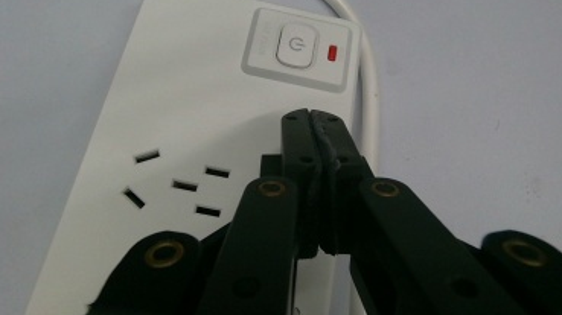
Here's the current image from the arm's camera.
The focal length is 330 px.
> Find the small red indicator seen at column 332, row 54 in the image. Is the white power strip seen at column 235, row 60 to the right or left of it? Return JSON.
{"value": "left"}
> Would the white power button seen at column 299, row 37 be narrow enough to fit between fingers spread 0.03 m apart? Return JSON.
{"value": true}
> The white power button seen at column 299, row 37 needs to end up where the white power strip seen at column 235, row 60 is; how far left/right, up/down and forward/back should it go by the camera's axes? (Unit: m) Roughly is fine. Positive means right and up and forward. Return JSON.
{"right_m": -0.02, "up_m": -0.01, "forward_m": 0.00}
